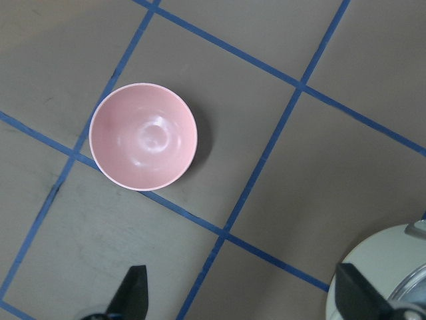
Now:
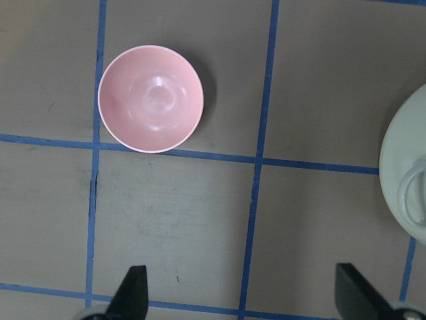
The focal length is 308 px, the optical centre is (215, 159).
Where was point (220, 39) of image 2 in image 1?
[233, 107]
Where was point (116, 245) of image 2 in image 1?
[49, 260]
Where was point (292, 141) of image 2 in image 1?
[262, 228]
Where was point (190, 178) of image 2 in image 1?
[151, 223]
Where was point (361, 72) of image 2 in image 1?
[350, 190]
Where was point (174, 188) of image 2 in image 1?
[131, 227]
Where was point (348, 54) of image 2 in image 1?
[344, 169]
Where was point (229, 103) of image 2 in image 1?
[218, 168]
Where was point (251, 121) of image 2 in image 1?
[231, 193]
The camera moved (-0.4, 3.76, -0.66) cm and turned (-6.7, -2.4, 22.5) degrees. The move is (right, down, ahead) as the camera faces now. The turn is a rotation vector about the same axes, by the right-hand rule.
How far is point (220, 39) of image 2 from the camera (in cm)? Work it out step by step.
In image 1: (233, 107)
Lens distortion: small
Corrected for the turn = (233, 107) rotated by (6.7, 2.4, -22.5) degrees = (217, 64)
Parallax in y = 64 - 39 = 25 px
Pixels from centre = 64 - 159 = -95 px
Depth = (focal length * move down - pixels from centre * move ahead) / parallax = (308 * 3.76 - (-95) * (-0.66)) / 25 = (1158.08 - 62.7) / 25 = 1095.38 / 25 = 43.8 cm
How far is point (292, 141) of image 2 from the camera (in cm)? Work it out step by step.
In image 1: (262, 228)
Lens distortion: small
Corrected for the turn = (262, 228) rotated by (6.7, 2.4, -22.5) degrees = (290, 167)
Parallax in y = 167 - 141 = 26 px
Pixels from centre = 167 - 159 = 8 px
Depth = (focal length * move down - pixels from centre * move ahead) / parallax = (308 * 3.76 - 8 * (-0.66)) / 26 = (1158.08 - (-5.28)) / 26 = 1163.36 / 26 = 44.7 cm
